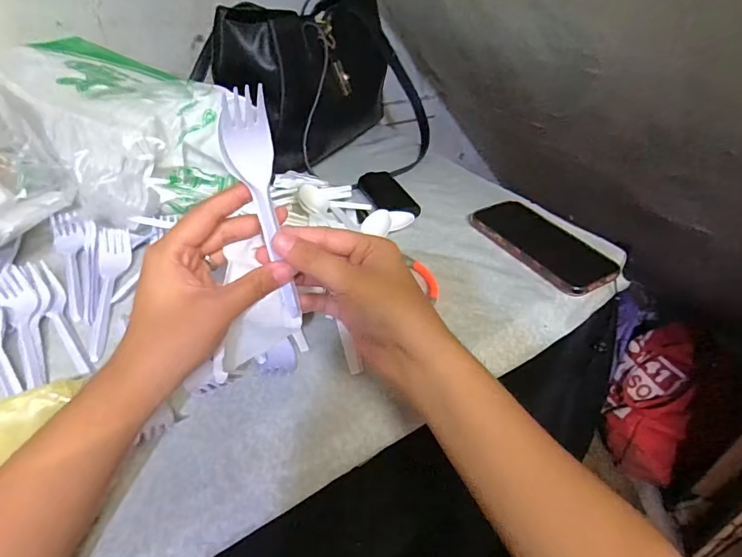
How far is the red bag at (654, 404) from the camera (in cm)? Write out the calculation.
Opposite edges: (670, 323), (632, 478)
Real span ~ 38.4 cm
Apparent span = sqrt((670 - 632)**2 + (478 - 323)**2) = 160 px
Focal length ~ 450 px
Distance from the camera = focal length * real span / apparent span = 450 * 38.4 / 160 = 108.0 cm
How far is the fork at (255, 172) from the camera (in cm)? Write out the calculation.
Opposite edges: (246, 85), (288, 311)
Real span ~ 14.5 cm
Apparent span = sqrt((288 - 246)**2 + (311 - 85)**2) = 230 px
Distance from the camera = focal length * real span / apparent span = 450 * 14.5 / 230 = 28.4 cm
